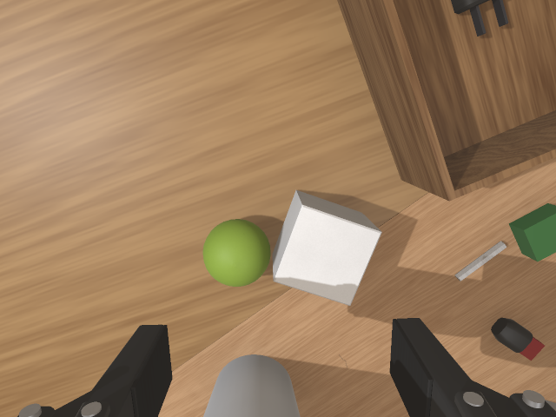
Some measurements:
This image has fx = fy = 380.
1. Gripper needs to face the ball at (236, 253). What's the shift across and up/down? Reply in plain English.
In the plane normal to the approach direction, the tool must move to align with the ball at (236, 253) by 0.022 m left and 0.012 m up.
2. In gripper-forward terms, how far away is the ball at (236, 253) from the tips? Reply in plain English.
The remaining forward travel before the fingers are even with the ball at (236, 253) is 0.069 m.
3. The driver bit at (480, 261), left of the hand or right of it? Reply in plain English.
Horizontally, the driver bit at (480, 261) is offset from the gripper to the right.
